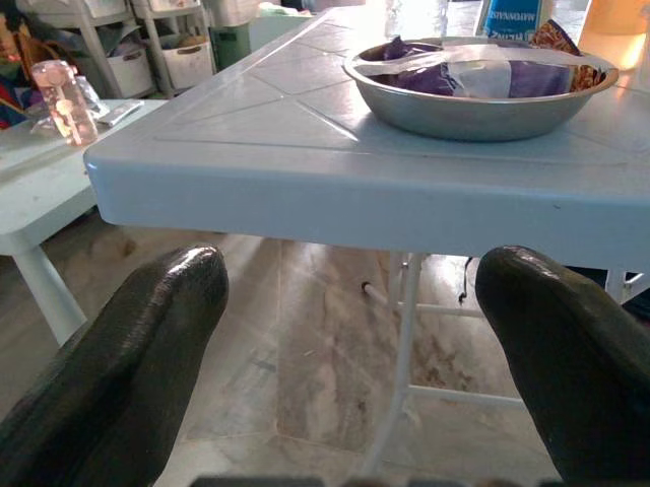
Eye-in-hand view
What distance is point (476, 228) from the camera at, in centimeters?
Looks like 20.4 centimeters.

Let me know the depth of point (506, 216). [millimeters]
Maybe 198 millimeters.

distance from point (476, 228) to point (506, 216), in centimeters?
They're about 1.5 centimeters apart.

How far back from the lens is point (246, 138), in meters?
It's roughly 0.261 meters from the lens.

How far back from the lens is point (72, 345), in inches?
About 2.4 inches from the camera.

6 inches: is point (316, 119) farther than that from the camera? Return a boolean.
true

